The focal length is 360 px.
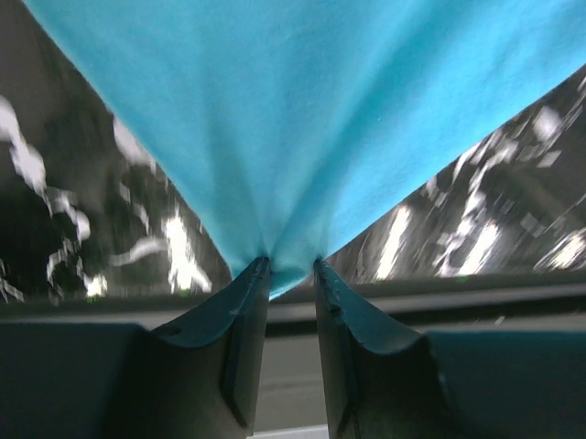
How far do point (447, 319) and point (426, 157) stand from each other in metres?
0.12

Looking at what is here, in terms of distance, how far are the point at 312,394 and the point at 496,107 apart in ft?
0.65

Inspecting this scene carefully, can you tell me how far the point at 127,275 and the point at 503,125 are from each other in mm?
154

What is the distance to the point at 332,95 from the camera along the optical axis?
11.0cm

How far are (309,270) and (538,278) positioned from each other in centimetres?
12.8

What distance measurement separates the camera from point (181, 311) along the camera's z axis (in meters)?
0.17

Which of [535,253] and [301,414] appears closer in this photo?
[535,253]

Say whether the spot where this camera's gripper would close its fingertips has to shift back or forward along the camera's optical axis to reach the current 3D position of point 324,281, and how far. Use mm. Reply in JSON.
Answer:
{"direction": "back", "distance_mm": 33}

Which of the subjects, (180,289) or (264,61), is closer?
(264,61)

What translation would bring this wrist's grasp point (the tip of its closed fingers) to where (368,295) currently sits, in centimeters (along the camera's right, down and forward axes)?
(3.9, 1.7, 2.8)

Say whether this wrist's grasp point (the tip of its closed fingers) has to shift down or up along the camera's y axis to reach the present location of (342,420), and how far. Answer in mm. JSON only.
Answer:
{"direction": "down", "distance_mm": 20}

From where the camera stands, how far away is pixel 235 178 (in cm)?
12.5

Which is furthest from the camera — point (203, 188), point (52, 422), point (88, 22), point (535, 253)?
point (535, 253)

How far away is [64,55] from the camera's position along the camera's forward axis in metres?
0.09

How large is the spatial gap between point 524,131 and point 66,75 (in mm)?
147

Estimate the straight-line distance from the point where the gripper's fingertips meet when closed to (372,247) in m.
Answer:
0.04

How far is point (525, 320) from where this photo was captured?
0.699ft

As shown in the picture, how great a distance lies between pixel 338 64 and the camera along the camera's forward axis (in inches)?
4.07

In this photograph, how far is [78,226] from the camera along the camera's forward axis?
0.417 feet

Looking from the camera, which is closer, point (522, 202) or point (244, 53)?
point (244, 53)

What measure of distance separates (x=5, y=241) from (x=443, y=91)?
159mm

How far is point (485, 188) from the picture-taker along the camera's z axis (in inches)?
5.57

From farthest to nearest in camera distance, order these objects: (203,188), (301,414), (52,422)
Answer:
(301,414), (203,188), (52,422)

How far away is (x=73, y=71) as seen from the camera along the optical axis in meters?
0.10

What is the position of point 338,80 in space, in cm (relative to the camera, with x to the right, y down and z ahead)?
(1.3, -4.3, 10.7)

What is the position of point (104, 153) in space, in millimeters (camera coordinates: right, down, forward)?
(-59, -22, 111)

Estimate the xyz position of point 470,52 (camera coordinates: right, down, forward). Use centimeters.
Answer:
(5.1, -5.0, 10.3)
